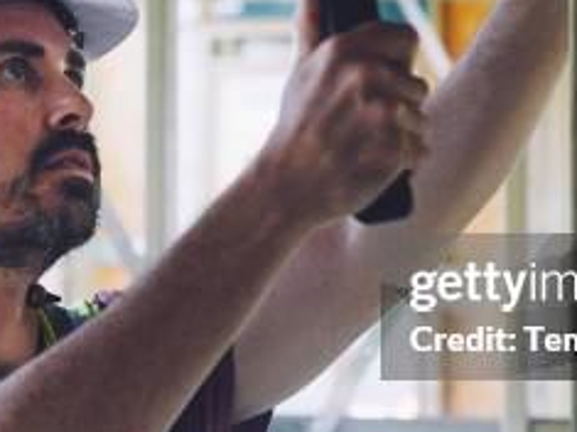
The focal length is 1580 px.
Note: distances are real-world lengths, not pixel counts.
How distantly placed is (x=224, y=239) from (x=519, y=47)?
58cm

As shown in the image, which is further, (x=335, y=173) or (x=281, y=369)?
(x=281, y=369)

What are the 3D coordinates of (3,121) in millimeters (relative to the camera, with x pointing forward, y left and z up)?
(1733, 315, 104)

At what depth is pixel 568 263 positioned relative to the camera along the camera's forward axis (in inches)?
45.1

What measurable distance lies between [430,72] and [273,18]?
3.90 feet

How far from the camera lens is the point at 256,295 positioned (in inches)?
46.5

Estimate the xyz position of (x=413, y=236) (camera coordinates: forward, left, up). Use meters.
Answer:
(1.79, -0.14, -0.02)

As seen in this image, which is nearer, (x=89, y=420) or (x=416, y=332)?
(x=89, y=420)

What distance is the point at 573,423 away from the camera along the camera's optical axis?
1.12 m

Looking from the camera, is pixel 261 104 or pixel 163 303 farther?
pixel 261 104

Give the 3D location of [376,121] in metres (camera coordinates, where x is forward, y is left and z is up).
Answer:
(1.09, -0.06, 0.07)

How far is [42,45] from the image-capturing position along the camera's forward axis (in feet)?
5.89

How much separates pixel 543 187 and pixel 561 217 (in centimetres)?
40

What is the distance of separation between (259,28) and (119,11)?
23.6ft

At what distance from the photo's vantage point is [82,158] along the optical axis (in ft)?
5.73

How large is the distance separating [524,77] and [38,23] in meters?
0.57

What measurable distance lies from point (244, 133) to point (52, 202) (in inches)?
357

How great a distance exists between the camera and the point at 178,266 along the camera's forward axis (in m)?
1.18

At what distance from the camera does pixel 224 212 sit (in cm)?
116

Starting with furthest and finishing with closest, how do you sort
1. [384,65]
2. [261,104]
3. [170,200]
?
1. [261,104]
2. [170,200]
3. [384,65]

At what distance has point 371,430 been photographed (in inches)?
139

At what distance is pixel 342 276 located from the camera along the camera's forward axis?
5.99 feet

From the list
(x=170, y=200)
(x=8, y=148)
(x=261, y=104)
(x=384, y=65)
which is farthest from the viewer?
(x=261, y=104)
